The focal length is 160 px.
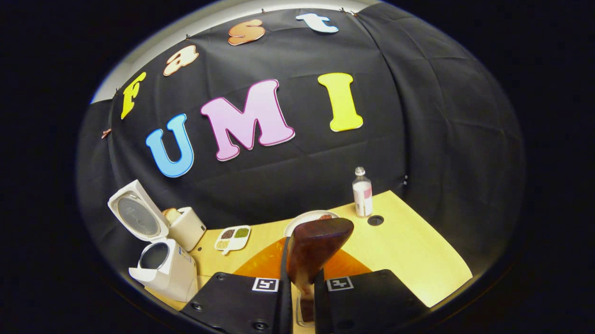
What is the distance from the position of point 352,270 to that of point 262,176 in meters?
0.608

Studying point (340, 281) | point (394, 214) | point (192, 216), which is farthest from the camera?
point (192, 216)

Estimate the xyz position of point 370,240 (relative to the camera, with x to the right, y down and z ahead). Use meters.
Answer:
(0.209, 0.236, 0.351)

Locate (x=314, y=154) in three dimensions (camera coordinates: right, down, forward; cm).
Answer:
(7.3, -6.1, 64.3)

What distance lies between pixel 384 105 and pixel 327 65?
34.8 cm

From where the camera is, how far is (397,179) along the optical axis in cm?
72.2

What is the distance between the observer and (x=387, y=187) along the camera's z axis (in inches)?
28.74

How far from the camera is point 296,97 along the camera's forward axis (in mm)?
571

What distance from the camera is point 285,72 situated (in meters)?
0.534

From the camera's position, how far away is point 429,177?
55.7cm

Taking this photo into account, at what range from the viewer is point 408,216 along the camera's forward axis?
0.367m

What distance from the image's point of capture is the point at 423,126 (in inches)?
20.50

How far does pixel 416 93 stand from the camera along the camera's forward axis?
1.539ft

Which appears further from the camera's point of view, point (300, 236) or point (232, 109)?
point (232, 109)

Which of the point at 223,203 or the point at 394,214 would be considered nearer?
the point at 394,214

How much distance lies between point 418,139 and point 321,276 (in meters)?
0.816

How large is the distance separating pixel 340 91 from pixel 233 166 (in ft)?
1.983

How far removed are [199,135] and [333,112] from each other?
601mm

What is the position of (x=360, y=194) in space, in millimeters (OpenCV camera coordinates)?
(192, 94, 434)

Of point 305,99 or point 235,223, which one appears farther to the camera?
point 235,223

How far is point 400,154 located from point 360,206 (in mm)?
478

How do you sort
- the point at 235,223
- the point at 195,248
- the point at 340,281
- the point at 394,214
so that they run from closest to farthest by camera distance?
the point at 340,281 → the point at 394,214 → the point at 195,248 → the point at 235,223

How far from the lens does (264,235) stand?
0.525 metres
